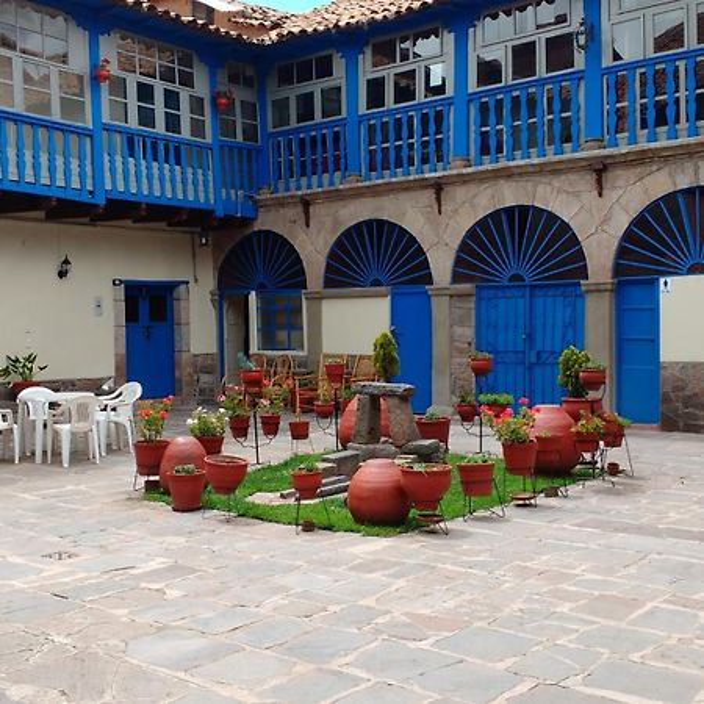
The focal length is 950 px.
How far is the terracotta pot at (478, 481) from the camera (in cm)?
696.5
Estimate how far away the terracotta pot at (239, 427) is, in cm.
962.5
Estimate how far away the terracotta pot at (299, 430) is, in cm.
992.2
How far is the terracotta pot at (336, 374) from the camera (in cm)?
1110.2
